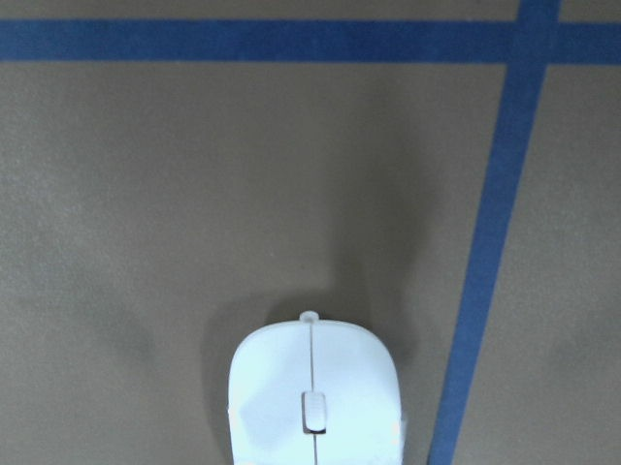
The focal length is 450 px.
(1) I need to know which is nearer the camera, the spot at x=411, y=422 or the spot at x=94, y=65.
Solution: the spot at x=94, y=65
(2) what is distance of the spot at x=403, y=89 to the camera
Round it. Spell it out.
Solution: five inches
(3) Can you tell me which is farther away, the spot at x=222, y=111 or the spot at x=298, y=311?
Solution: the spot at x=298, y=311
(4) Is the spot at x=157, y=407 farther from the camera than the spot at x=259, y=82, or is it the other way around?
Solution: the spot at x=157, y=407
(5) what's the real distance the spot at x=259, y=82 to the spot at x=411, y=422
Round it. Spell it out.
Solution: five inches
